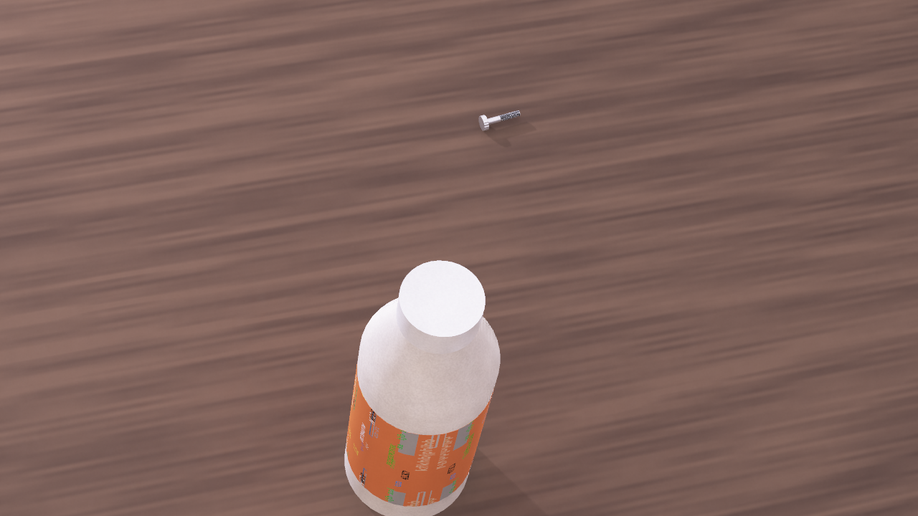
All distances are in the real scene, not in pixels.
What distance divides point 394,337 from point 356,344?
0.135 meters

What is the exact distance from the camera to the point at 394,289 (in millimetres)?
781

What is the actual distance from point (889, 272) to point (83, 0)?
0.394 meters

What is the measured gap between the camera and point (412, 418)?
64.4 centimetres

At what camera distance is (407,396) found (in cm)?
63.8

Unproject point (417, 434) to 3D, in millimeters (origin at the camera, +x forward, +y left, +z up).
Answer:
(655, 15, -65)

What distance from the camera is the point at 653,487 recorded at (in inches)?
29.43

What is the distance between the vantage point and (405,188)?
80.7 centimetres

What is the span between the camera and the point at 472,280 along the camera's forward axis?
623 mm

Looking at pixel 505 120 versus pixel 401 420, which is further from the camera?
pixel 505 120

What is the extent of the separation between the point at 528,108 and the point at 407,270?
0.106 m

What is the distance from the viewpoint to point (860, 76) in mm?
867

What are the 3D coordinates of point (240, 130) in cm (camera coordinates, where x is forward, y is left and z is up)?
(81.2, 9.9, 5.8)

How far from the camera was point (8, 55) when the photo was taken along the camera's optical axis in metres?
0.819

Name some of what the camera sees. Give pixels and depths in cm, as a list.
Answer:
- bolt (496, 119): 82.5 cm

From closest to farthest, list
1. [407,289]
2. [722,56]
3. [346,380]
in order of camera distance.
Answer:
[407,289], [346,380], [722,56]

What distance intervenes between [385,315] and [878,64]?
0.344 meters

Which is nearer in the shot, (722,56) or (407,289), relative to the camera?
(407,289)
